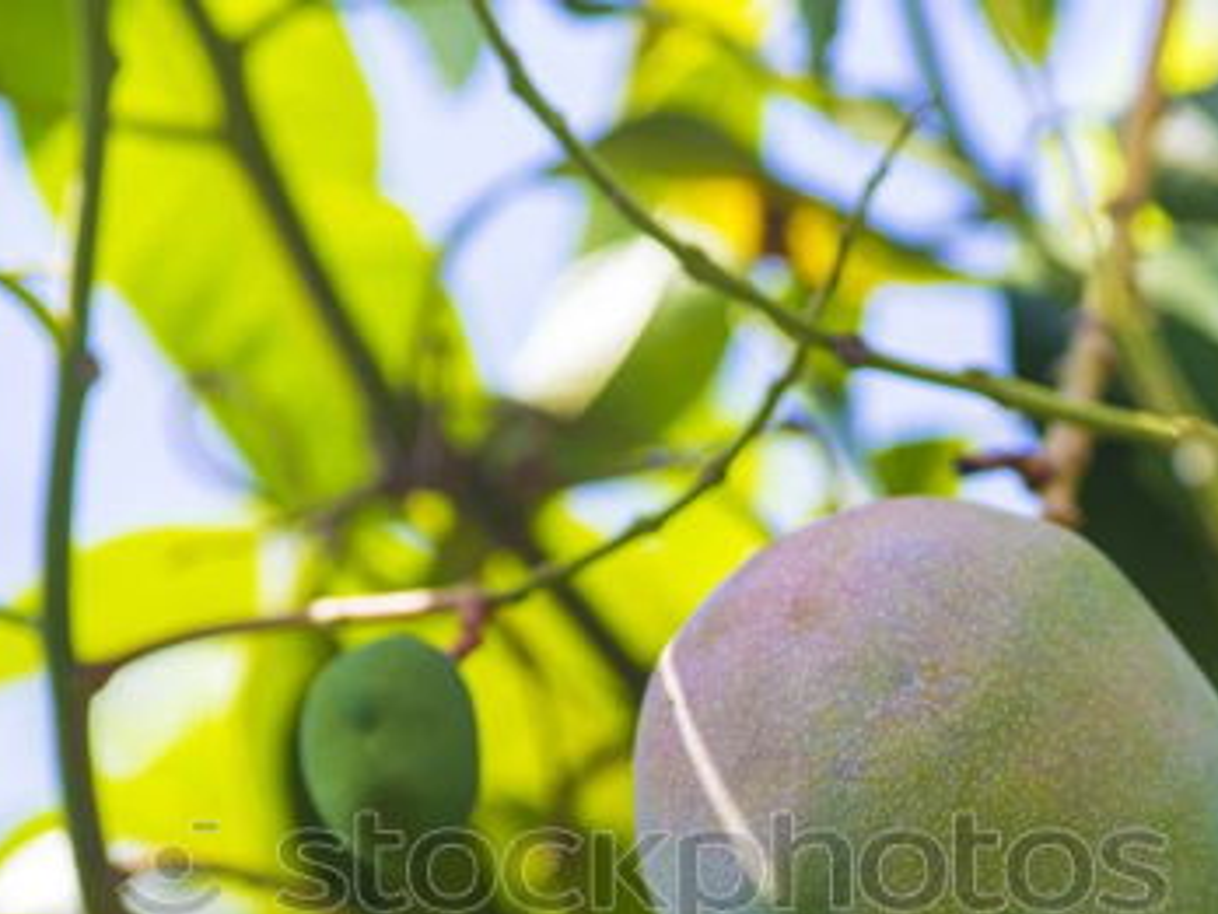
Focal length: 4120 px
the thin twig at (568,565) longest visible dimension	0.154m
